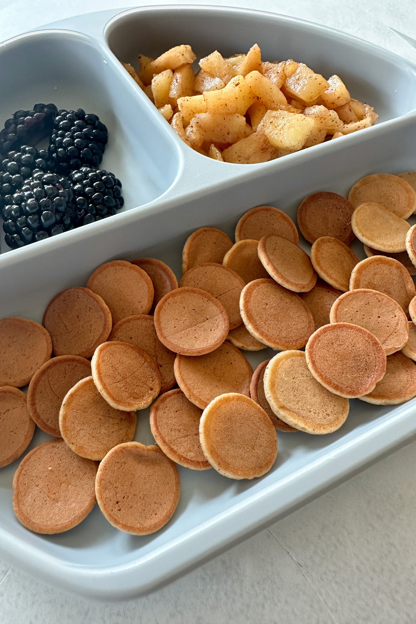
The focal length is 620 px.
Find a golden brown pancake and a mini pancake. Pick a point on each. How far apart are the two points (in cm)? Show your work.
Golden brown pancake: pixel (138, 488), depth ≈ 21.2 cm
Mini pancake: pixel (53, 488), depth ≈ 21.4 cm
Gap in the image plane ≈ 3.0 cm
Depth gap = 21.4 − 21.2 = 0.2 cm
Total distance = √(gap in the image plane² + depth gap²) = √(3.0² + 0.2²) = 3.0 cm
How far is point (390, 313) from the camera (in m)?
0.243
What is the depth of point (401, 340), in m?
0.236
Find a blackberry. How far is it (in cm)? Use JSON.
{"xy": [76, 140], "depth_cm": 28.9}
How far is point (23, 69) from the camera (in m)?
0.323
